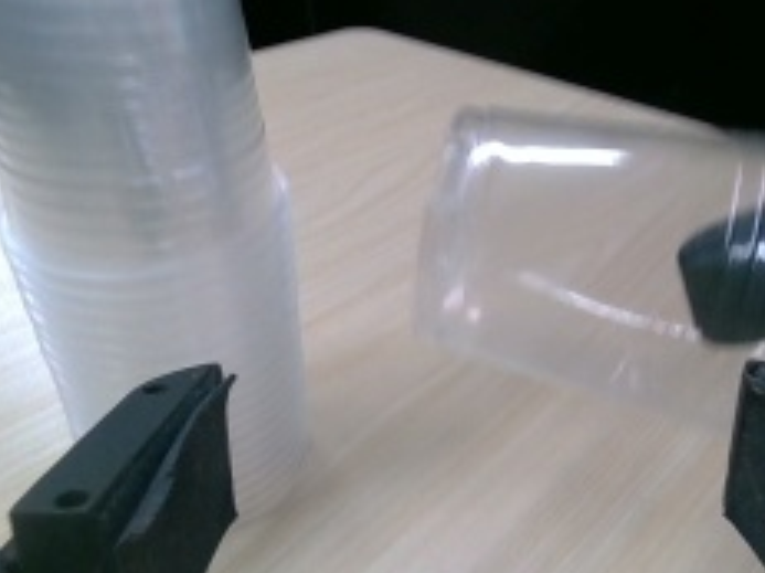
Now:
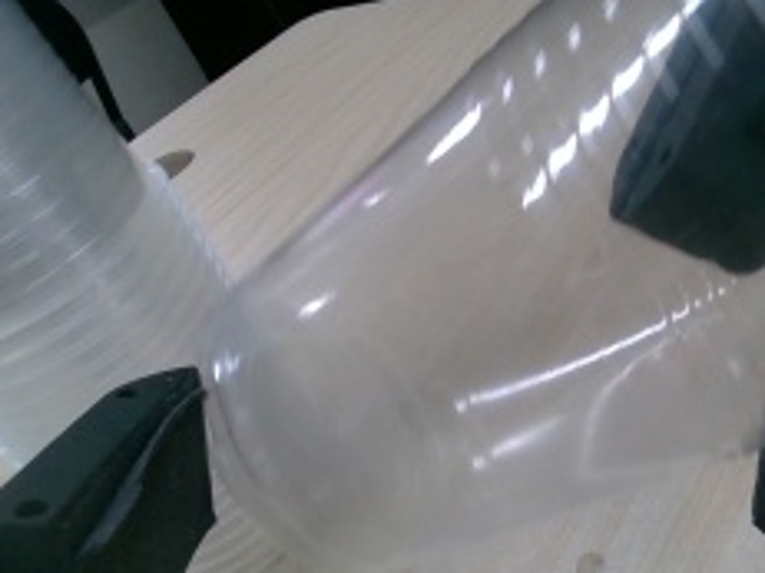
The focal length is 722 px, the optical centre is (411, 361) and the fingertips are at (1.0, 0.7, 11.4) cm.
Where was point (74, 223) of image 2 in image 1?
[211, 211]
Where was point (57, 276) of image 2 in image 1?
[179, 246]
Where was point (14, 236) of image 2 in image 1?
[162, 205]
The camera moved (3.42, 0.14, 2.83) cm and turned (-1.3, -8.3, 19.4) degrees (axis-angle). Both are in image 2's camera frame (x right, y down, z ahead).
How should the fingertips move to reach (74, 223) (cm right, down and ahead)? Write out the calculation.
Same point in image 1: (211, 211)
Lens distortion: small
With the camera's turn undone = (211, 211) rotated by (1.3, 8.3, -19.4) degrees = (278, 255)
Parallax in x = 278 - 74 = 204 px
Pixels from centre = 278 - 411 = -133 px
Depth = (focal length · move right - pixels from centre · move ahead) / parallax = (722 · 3.42 - (-133) · 2.83) / 204 = (2469.24 - (-376.39)) / 204 = 2845.63 / 204 = 13.9 cm
Right of the camera = (x - centre x) · depth / focal length = (74 - 411) · 13.9 / 722 = -6.5 cm
Down from the camera = (y - centre y) · depth / focal length = (223 - 361) · 13.9 / 722 = -2.7 cm
Offset = (right, down, depth) - fingertips = (-6.5, -2.7, 13.9) - (1.0, 0.7, 11.4) = (-7.5, -3.4, 2.5) cm
If I closed now, would that point be between the fingertips? no
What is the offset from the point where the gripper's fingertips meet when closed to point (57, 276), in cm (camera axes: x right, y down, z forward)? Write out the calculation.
Same point in image 1: (179, 246)
Lens distortion: small
With the camera's turn undone = (179, 246) rotated by (1.3, 8.3, -19.4) degrees = (261, 298)
Parallax in x = 261 - 57 = 204 px
Pixels from centre = 261 - 411 = -150 px
Depth = (focal length · move right - pixels from centre · move ahead) / parallax = (722 · 3.42 - (-150) · 2.83) / 204 = (2469.24 - (-424.5)) / 204 = 2893.74 / 204 = 14.2 cm
Right of the camera = (x - centre x) · depth / focal length = (57 - 411) · 14.2 / 722 = -7.0 cm
Down from the camera = (y - centre y) · depth / focal length = (276 - 361) · 14.2 / 722 = -1.7 cm
Offset = (right, down, depth) - fingertips = (-7.0, -1.7, 14.2) - (1.0, 0.7, 11.4) = (-8.0, -2.4, 2.8) cm
If I closed now, would that point be between the fingertips? no
